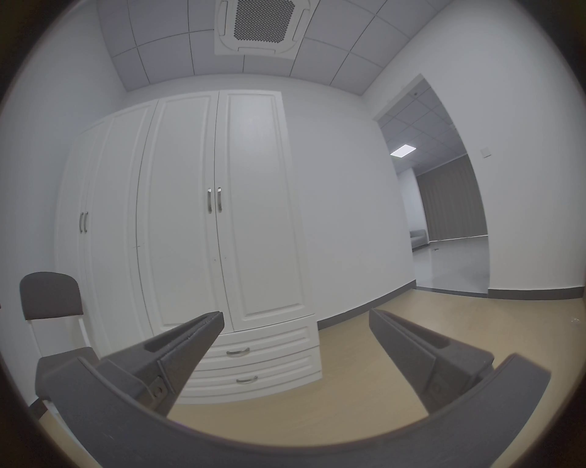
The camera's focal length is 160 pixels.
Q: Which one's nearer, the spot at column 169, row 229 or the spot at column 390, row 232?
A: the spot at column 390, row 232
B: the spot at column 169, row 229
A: B: the spot at column 169, row 229
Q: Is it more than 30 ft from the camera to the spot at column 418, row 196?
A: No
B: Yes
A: A: No
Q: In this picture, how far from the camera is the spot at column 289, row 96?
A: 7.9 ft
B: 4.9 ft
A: B: 4.9 ft
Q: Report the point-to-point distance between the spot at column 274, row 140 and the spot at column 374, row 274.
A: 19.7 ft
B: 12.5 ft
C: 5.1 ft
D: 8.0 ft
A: C: 5.1 ft
